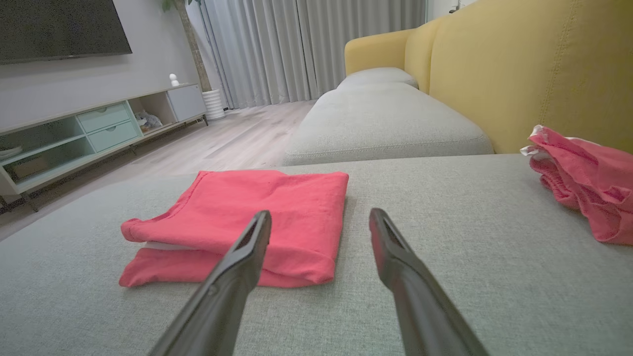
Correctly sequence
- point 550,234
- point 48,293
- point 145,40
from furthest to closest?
point 145,40 → point 48,293 → point 550,234

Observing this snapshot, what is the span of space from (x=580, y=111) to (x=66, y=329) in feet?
2.600

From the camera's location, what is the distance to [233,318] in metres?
0.068

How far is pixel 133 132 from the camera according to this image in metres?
2.019

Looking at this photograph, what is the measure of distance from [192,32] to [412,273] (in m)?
3.728

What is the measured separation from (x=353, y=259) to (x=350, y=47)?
281.5cm

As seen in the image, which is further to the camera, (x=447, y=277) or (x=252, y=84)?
(x=252, y=84)

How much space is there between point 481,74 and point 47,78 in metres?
2.714

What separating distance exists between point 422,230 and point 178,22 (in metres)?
3.884

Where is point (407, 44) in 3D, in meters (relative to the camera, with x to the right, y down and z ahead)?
(0.808, -1.374, 2.147)

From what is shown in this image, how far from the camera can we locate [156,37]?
2616 millimetres

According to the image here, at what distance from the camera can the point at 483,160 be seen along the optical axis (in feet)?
1.236

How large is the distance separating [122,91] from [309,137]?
2.558m

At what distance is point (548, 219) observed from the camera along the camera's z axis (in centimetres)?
23.0

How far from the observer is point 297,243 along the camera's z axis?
215 mm

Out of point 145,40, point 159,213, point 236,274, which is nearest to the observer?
point 236,274

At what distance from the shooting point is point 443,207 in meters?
0.265

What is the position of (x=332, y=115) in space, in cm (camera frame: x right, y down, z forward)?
(4.9, -27.5, 81.0)

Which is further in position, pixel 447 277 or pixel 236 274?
pixel 447 277

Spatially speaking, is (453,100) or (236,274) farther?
(453,100)

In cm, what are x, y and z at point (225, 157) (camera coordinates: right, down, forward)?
(-66.5, -28.9, 176.1)

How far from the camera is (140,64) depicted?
2.430 metres

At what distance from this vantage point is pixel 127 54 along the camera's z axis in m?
2.294
